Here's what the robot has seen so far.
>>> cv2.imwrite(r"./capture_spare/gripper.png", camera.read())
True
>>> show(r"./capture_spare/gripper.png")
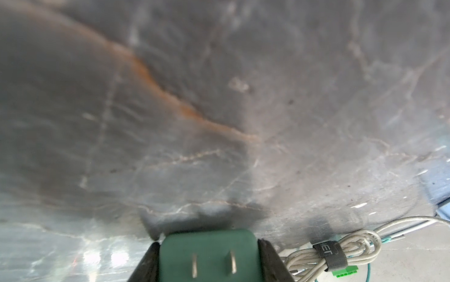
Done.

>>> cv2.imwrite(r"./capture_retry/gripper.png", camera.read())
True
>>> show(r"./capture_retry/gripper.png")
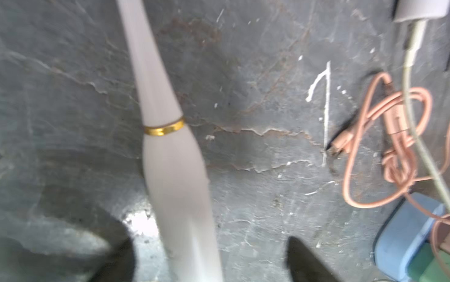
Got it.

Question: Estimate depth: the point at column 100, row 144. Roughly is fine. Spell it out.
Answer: Seven centimetres

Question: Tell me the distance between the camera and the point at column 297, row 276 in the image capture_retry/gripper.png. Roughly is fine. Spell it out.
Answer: Nine centimetres

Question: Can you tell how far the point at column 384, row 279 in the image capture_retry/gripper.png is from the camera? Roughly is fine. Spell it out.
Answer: Thirty-four centimetres

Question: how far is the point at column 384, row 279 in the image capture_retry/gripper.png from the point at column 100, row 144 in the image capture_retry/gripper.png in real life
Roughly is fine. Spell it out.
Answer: Forty-five centimetres

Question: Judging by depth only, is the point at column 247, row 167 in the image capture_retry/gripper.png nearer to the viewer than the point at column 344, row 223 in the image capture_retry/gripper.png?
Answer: Yes

